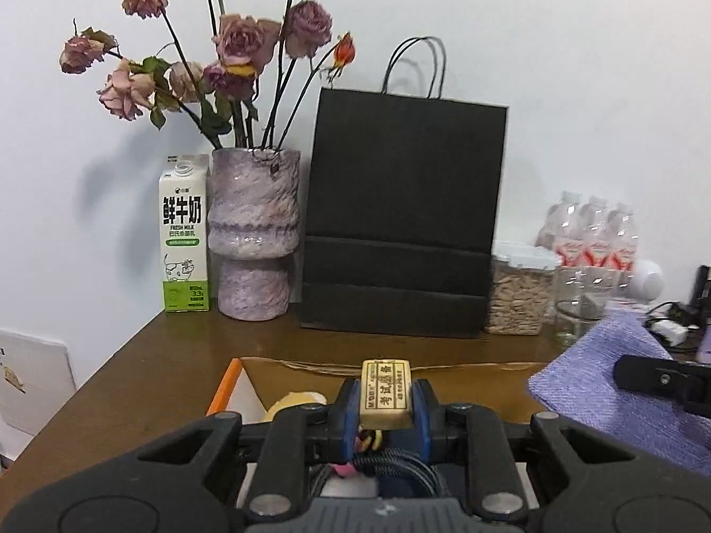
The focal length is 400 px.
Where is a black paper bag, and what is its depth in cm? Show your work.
Position in the image: (404, 212)
Endpoints: (390, 335), (412, 96)
Size in the image = sqrt((412 - 390)^2 + (335 - 96)^2) = 240 px
Real size: about 32.9 cm
Distance = focal length * real size / size in the image = 400 * 32.9 / 240 = 54.8 cm
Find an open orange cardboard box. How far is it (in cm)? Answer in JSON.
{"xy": [226, 387], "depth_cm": 26.2}
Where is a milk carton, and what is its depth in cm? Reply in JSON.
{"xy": [185, 244], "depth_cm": 52.3}
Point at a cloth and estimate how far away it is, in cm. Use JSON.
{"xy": [603, 387], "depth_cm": 19.1}
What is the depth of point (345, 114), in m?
0.480
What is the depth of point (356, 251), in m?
0.527
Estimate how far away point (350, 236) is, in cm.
52.2
